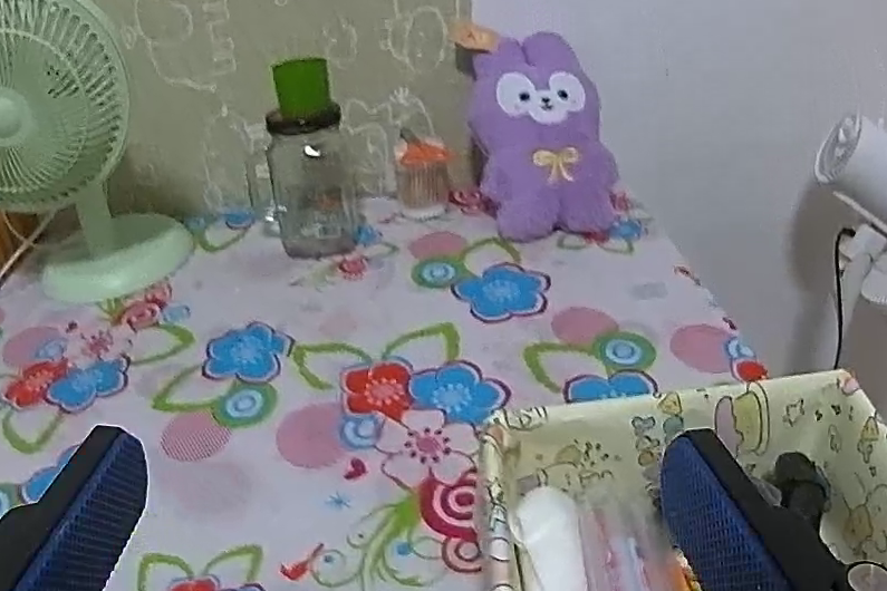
### If I put my fingers on the left side of the green cap at 305,94, from the camera's view, are they between the green cap at 305,94 and the mint-green desk fan?
Yes.

### When shrinking the frame from the right edge only, which survives the crop longest, the fluffy purple plush rabbit or the mint-green desk fan?
The mint-green desk fan.

### Measured horizontally, which is nearer the left border of the photo: the fluffy purple plush rabbit or the green cap at 305,94?
The green cap.

### Which side of the pale-yellow cartoon-print fabric box at 881,516 would you tap to send it away from the middle of the picture, right or left?
Left.

